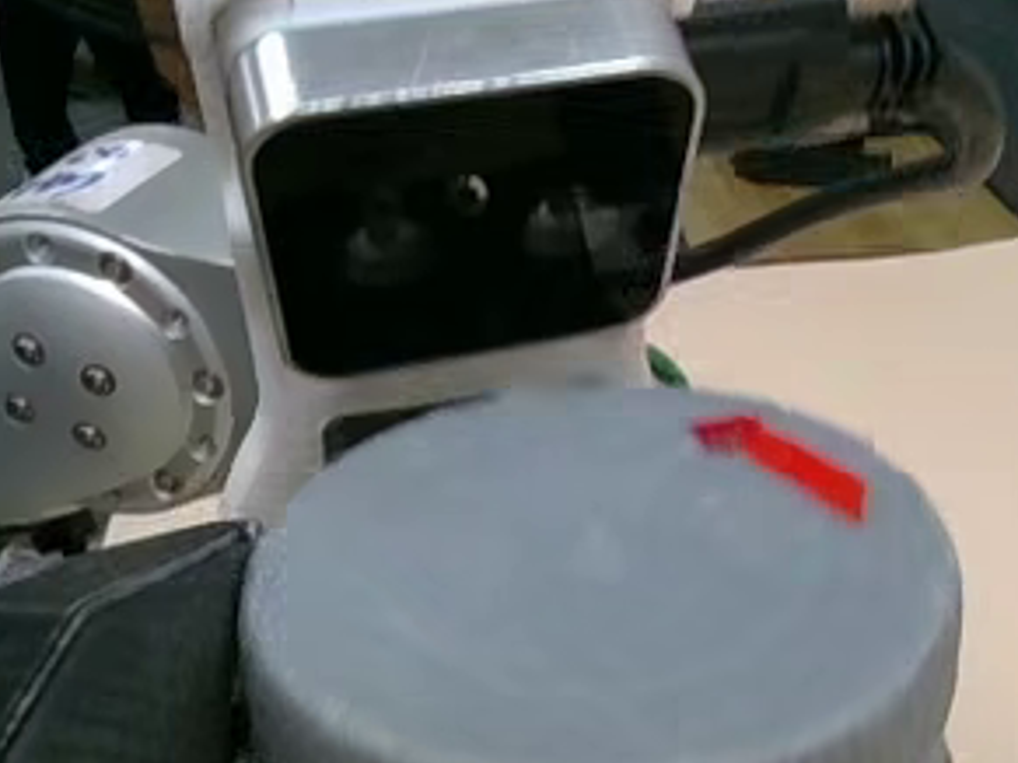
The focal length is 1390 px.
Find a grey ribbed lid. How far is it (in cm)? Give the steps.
Pixel: (564, 649)
Opposite edges: (243, 642), (956, 642)
Size in the image = 956 - 243 = 713 px
Physical size ≈ 4.3 cm
Depth = focal length · physical size / size in the image = 1390 · 4.3 / 713 = 8.4 cm
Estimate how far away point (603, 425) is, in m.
0.11
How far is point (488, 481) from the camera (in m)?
0.10
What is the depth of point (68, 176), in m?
0.23
